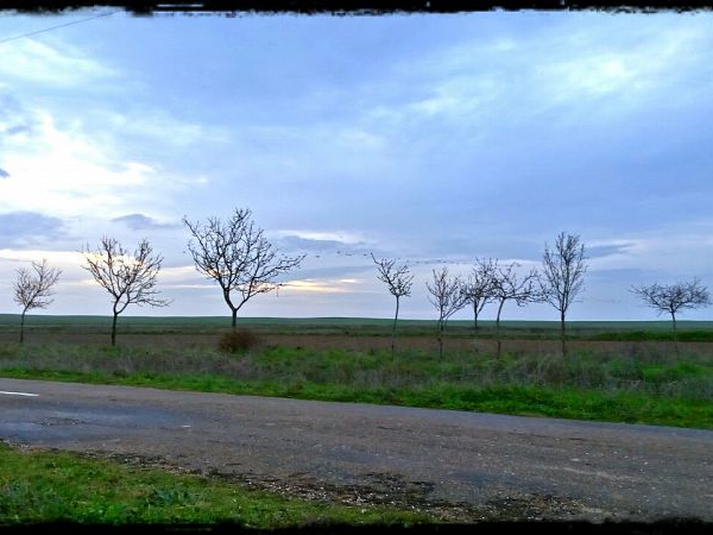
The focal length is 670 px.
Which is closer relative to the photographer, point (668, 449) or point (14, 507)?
point (14, 507)

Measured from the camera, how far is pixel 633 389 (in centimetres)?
1572

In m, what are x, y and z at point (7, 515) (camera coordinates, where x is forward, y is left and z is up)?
(4.51, 2.40, -1.71)

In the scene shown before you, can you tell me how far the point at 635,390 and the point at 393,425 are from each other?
8.10 meters

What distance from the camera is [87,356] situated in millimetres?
26122

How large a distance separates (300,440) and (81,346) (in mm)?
31100

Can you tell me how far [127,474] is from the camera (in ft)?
19.9

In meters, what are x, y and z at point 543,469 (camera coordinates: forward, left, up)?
(6.96, -1.89, -2.05)

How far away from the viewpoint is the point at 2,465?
6.23m

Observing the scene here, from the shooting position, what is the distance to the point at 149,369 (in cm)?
2191

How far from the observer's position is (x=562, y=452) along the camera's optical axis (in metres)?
7.95

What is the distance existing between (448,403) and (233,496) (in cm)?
788

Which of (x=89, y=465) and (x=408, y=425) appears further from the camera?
(x=408, y=425)

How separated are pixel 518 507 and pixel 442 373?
14.2 m

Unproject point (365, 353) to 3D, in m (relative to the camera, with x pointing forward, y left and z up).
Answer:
(31.24, -0.40, -3.99)

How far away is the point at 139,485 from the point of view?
220 inches

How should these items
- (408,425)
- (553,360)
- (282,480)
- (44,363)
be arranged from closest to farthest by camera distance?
(282,480), (408,425), (553,360), (44,363)

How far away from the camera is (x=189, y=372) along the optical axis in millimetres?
20708

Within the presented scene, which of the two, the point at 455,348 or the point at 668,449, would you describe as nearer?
the point at 668,449

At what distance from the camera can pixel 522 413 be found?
38.9 ft

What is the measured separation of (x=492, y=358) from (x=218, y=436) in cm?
1892

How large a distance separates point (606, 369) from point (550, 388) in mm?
4923

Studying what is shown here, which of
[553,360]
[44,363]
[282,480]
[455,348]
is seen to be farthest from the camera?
[455,348]
